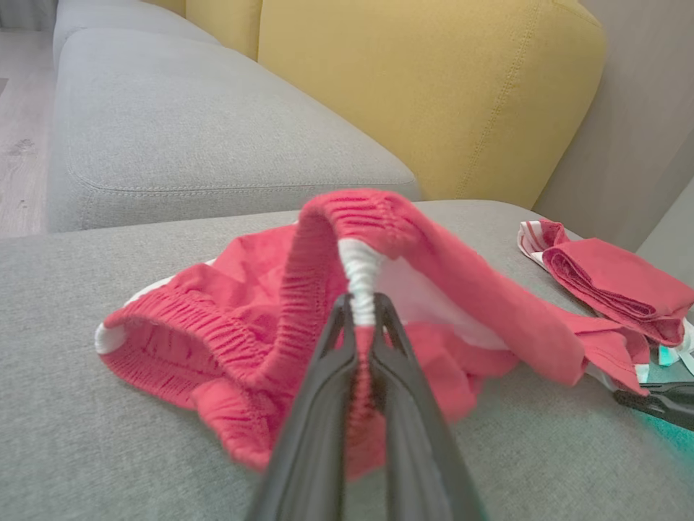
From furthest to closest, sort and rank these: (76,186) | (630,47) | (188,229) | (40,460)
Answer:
(630,47) > (76,186) > (188,229) > (40,460)

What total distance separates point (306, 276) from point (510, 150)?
2.167 feet

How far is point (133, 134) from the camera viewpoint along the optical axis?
0.479 m

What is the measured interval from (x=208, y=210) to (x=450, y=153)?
1.467 feet

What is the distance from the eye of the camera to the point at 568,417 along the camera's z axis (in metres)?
0.205

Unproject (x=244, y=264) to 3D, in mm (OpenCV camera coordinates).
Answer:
(-61, 3, 213)

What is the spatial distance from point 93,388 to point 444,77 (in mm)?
700

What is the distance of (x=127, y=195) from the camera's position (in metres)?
0.410

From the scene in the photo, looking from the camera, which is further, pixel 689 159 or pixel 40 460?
pixel 689 159

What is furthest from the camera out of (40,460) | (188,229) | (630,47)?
(630,47)

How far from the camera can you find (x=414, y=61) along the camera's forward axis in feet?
2.332

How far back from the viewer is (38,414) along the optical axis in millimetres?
145

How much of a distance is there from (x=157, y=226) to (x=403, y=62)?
63.3 centimetres

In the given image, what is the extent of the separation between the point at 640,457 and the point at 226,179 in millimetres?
487

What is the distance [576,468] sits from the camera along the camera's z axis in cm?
17.9

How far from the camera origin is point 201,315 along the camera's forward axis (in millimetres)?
138

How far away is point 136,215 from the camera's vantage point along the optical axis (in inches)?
16.21

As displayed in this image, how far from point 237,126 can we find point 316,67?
1.870 ft

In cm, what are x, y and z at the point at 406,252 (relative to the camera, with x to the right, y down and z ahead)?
(1.8, -0.2, 10.7)

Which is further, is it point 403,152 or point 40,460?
point 403,152

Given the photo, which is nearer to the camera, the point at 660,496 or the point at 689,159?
the point at 660,496

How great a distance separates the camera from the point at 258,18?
52.80 inches

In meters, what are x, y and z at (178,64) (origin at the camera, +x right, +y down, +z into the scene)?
(-0.374, -0.435, 0.804)
